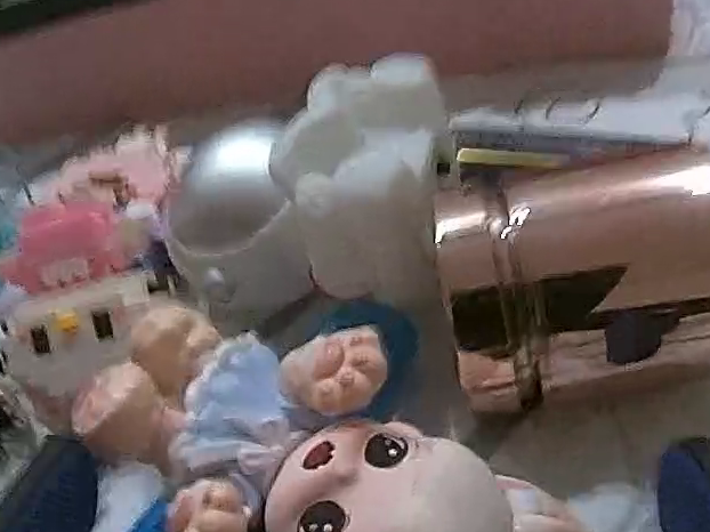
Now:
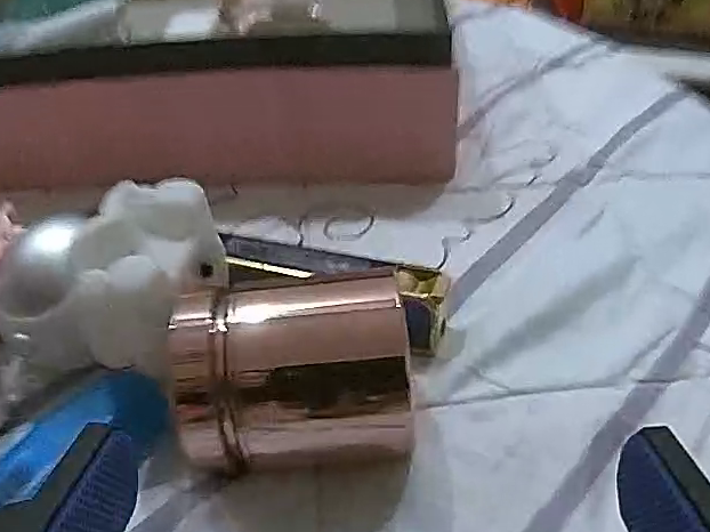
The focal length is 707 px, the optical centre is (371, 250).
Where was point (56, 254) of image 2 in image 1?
[251, 168]
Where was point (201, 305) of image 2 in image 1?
[467, 204]
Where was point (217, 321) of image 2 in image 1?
[495, 221]
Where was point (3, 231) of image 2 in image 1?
[163, 159]
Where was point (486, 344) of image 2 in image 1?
out of view
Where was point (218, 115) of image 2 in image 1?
out of view
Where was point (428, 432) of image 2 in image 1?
out of view
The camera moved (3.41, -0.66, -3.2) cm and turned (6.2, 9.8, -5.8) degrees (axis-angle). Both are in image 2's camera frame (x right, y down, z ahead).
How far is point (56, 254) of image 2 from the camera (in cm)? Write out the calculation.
Match in image 1: (251, 168)
Lens distortion: too large to triangulate
Estimated depth ≈ 17.7 cm
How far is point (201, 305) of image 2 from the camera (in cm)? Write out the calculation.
Match in image 1: (467, 204)
Lens distortion: small
Corrected for the turn = (467, 204) rotated by (-6.2, -9.8, 5.8) degrees = (346, 284)
Disparity in x = 346 - 201 = 145 px
Pixels from centre = 346 - 371 = -25 px
Depth = (focal length · move right - pixels from centre · move ahead) / disparity = (707 · 3.41 - (-25) · (-3.2)) / 145 = (2410.87 - 80) / 145 = 2330.87 / 145 = 16.1 cm
